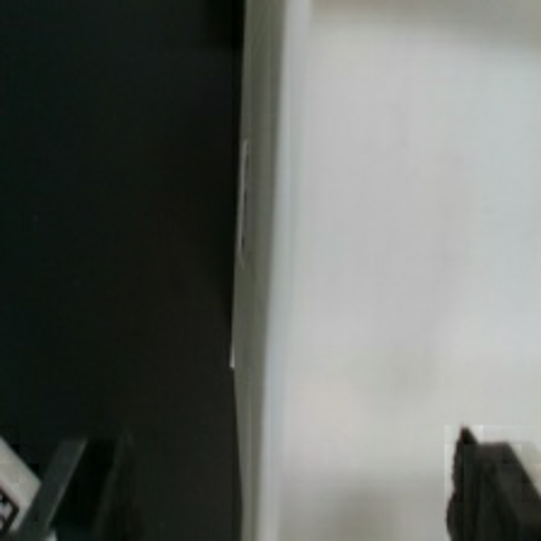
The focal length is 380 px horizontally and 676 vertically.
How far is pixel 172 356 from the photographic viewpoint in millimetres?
190

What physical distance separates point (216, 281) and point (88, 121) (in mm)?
71

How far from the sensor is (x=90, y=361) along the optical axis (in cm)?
18.5

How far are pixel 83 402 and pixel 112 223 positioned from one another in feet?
0.169

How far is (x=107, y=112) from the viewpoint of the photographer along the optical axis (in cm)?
17.5

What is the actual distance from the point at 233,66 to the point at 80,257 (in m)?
0.087

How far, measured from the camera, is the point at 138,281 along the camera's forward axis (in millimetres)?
184

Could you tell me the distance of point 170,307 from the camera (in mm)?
188

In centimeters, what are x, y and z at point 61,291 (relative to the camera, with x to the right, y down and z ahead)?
(-10.0, 0.7, 18.0)

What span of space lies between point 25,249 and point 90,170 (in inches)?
1.43

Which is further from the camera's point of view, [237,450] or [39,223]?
[237,450]

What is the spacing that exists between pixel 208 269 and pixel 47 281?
0.243 ft

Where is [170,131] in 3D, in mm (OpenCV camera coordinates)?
(-49, -36, 180)

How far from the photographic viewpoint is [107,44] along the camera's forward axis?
17.2 centimetres

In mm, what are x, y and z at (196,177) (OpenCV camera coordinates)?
(-37, -24, 183)

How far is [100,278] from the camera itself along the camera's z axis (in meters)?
0.182

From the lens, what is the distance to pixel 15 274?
0.578 feet

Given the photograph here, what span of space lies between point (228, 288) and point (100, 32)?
87 mm

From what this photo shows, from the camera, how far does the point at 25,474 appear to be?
18.2cm
